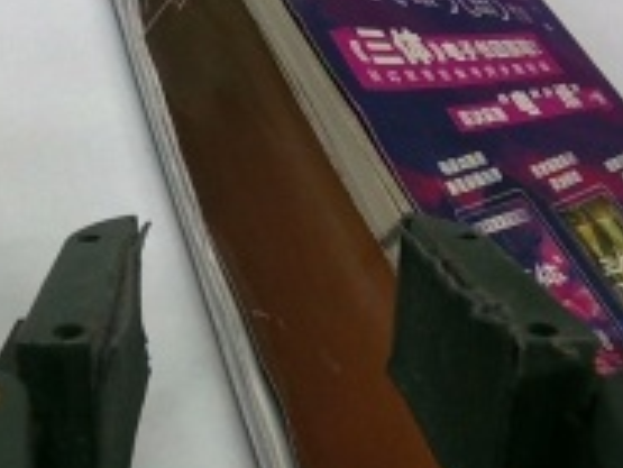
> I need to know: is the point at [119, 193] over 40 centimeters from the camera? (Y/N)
N.
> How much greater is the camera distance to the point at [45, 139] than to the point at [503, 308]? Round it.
The point at [45, 139] sits 8 centimeters further back.
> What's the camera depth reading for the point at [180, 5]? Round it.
Close to 21 centimeters.
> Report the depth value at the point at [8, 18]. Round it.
Somewhere near 18 centimeters.
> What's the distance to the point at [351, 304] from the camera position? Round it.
The depth is 18 centimeters.
